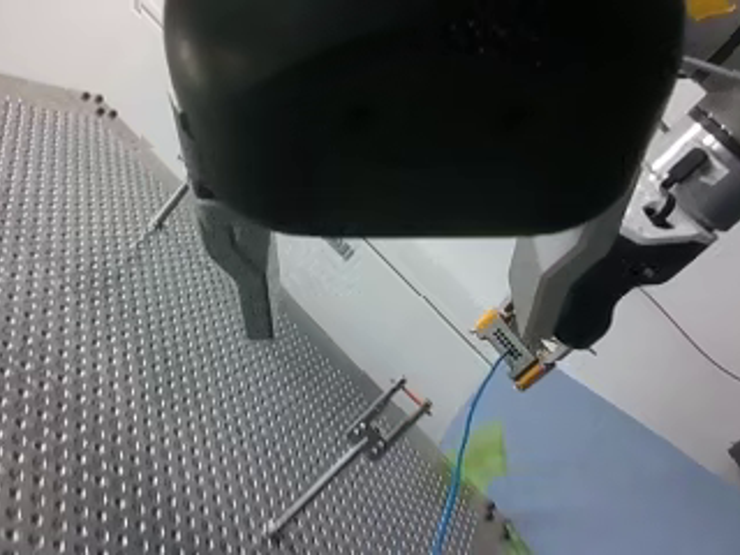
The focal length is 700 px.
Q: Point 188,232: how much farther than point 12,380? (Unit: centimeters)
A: 39.9 centimeters
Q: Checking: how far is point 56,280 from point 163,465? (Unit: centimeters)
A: 19.6 centimeters
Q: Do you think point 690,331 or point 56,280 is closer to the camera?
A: Point 56,280
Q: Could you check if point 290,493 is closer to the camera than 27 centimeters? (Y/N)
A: N
